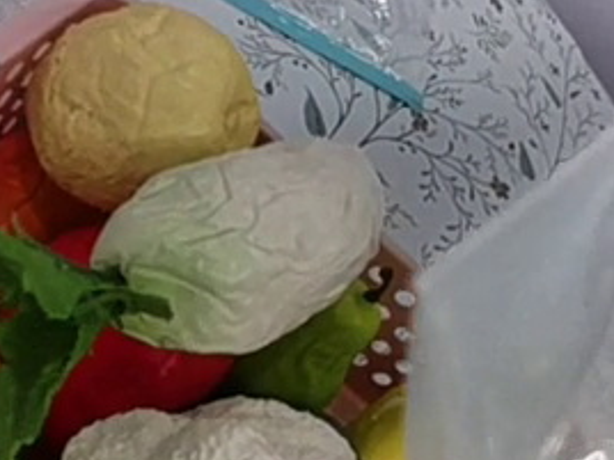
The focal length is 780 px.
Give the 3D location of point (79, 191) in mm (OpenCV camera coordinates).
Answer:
(-71, -12, 238)

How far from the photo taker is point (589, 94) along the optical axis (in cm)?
67.9

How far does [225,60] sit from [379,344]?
0.152 m

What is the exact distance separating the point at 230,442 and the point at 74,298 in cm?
5.0

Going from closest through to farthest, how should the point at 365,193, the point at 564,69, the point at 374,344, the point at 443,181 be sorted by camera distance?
the point at 365,193, the point at 374,344, the point at 443,181, the point at 564,69

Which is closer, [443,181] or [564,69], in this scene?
[443,181]

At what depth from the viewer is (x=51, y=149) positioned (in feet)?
0.769

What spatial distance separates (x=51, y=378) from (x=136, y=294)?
29mm

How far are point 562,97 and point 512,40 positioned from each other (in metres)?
0.068

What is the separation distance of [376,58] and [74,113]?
1.001ft

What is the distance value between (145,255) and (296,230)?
0.135 feet

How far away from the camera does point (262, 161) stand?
209 mm

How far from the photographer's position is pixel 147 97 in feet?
0.728

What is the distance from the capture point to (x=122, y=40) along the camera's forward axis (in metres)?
0.225

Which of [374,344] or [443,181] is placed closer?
[374,344]

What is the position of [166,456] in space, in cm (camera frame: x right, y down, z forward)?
(-3.3, 5.1, 17.1)

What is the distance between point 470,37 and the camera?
0.587 metres

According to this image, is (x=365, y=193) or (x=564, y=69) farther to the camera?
(x=564, y=69)

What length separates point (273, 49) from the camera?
44.4 centimetres

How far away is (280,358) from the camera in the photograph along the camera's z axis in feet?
0.906

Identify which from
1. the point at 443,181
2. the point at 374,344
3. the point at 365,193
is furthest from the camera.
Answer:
the point at 443,181

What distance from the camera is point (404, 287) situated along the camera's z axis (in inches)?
12.32

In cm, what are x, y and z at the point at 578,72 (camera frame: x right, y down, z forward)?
(25.0, -14.9, 68.5)
